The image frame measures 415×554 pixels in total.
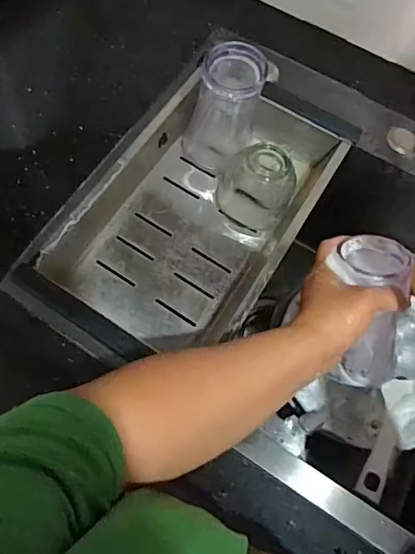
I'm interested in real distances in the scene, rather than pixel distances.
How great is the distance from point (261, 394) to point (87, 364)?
0.152 m

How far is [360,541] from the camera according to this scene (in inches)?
16.60

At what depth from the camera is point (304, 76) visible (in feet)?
2.017

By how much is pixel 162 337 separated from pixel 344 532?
0.219 meters

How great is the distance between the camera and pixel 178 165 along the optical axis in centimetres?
59.2

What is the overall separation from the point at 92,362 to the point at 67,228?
0.435 feet

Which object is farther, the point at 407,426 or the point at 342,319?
the point at 407,426

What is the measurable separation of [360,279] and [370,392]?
0.776 ft

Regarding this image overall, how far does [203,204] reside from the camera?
0.572 metres

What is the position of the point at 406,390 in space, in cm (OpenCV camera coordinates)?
(23.2, 13.2, 64.9)

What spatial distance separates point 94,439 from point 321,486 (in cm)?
21.4

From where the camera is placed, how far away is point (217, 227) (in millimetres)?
565

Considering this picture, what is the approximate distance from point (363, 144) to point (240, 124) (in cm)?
13.9

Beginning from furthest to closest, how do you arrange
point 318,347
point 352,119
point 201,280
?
point 352,119, point 201,280, point 318,347

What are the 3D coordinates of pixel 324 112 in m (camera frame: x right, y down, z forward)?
(0.132, -0.193, 0.591)

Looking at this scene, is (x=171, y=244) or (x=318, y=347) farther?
(x=171, y=244)

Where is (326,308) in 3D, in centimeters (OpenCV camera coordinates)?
(9.6, 2.4, 44.0)

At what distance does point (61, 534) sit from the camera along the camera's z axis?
25.3 centimetres

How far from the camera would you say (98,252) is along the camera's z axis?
1.742ft

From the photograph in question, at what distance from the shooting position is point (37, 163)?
0.512 metres

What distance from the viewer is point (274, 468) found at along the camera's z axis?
434 millimetres

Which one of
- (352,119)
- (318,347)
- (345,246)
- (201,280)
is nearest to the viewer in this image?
(318,347)

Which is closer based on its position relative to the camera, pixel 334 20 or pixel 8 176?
pixel 8 176
